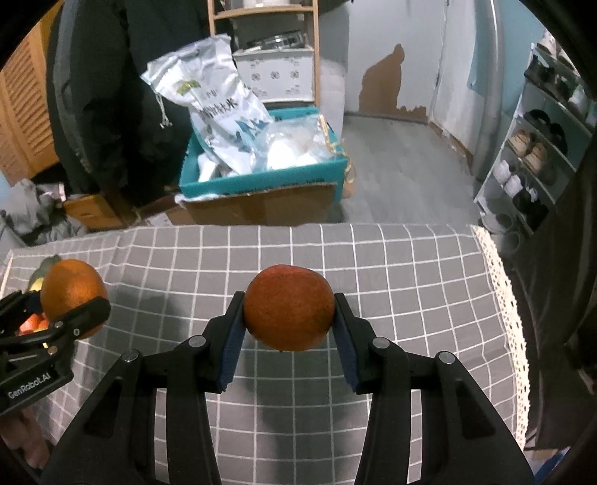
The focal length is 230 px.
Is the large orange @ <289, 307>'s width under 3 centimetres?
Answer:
Nope.
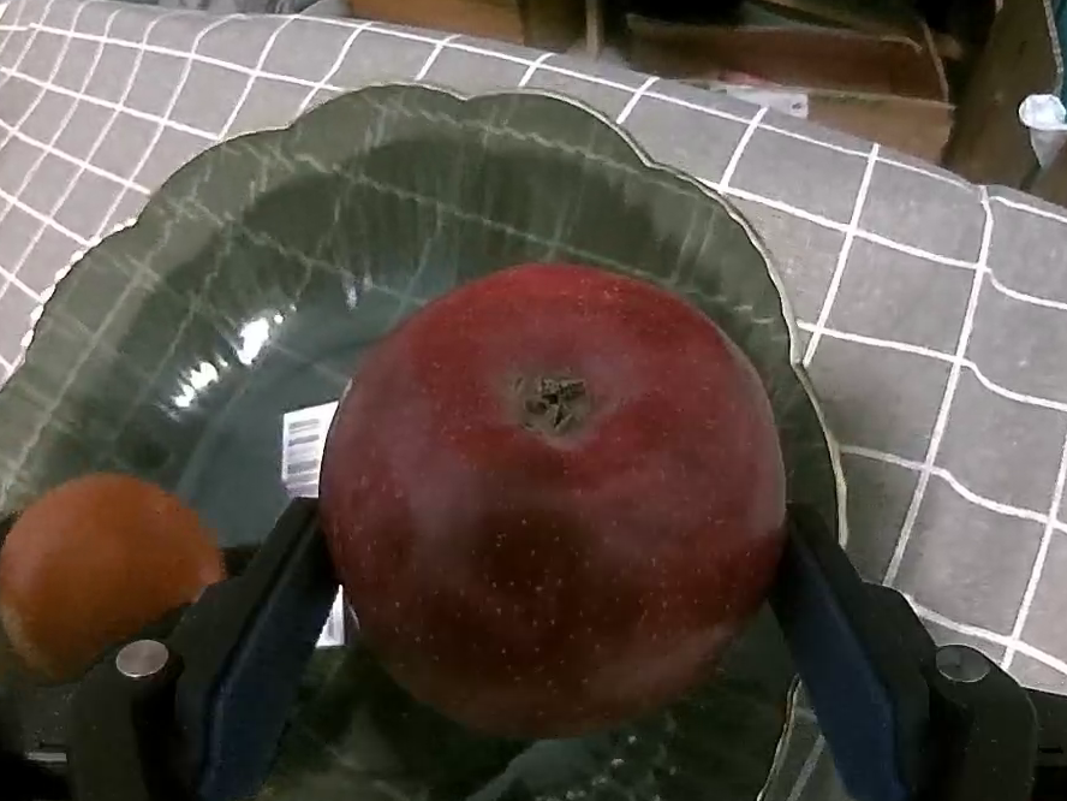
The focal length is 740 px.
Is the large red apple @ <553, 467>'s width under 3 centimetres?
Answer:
Nope.
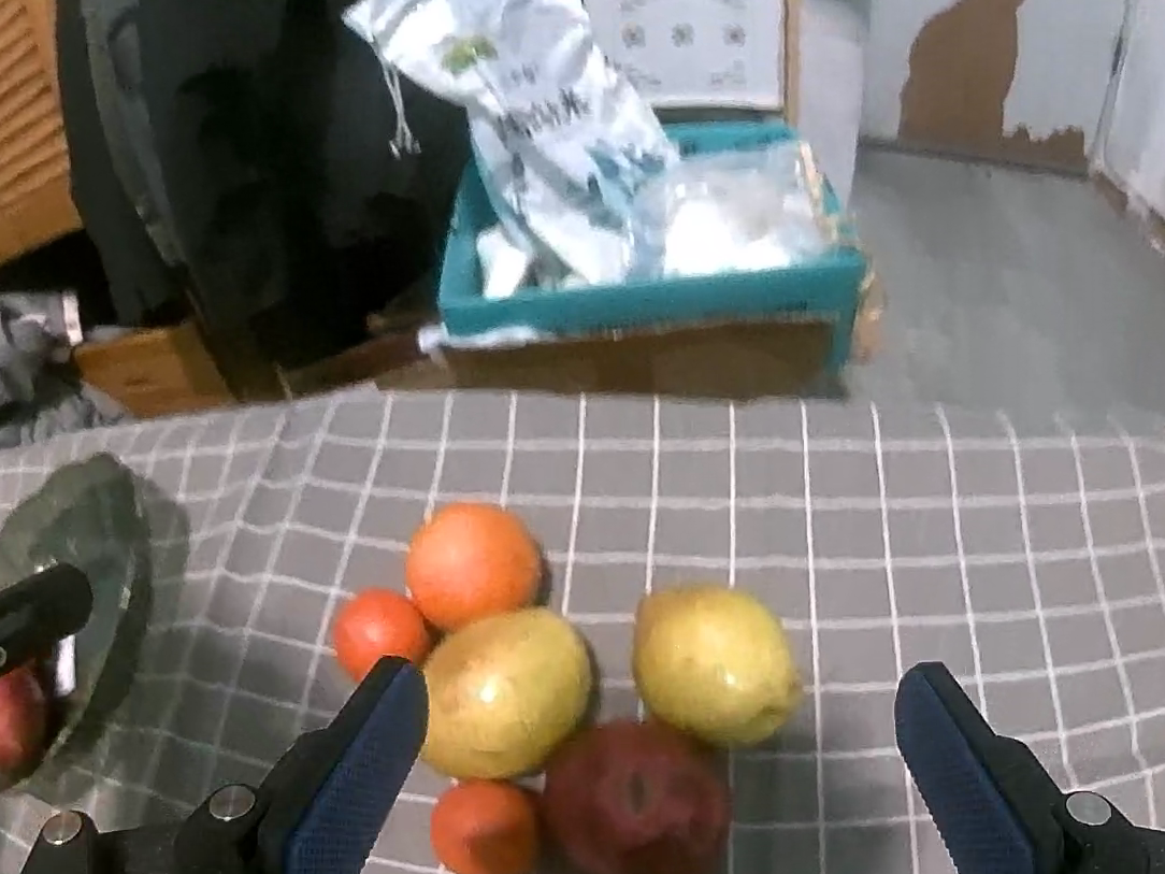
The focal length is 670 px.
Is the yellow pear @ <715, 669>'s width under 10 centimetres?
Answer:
Yep.
